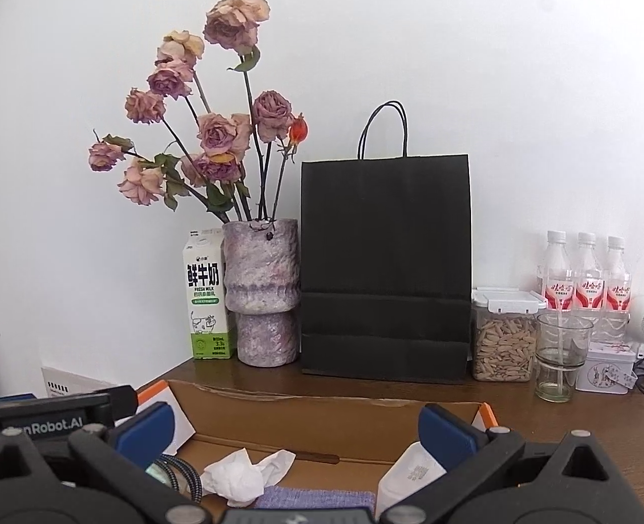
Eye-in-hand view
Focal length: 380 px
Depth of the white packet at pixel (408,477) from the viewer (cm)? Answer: About 18.7 centimeters from the camera.
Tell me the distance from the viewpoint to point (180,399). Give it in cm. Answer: It's roughly 36.3 centimeters from the lens.
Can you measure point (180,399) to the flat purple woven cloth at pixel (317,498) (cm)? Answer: Just about 18.9 centimeters.
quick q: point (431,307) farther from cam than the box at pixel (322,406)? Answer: yes
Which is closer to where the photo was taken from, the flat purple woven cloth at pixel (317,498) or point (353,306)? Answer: The flat purple woven cloth at pixel (317,498) is the nearer one.
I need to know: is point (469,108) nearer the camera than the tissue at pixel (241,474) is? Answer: no
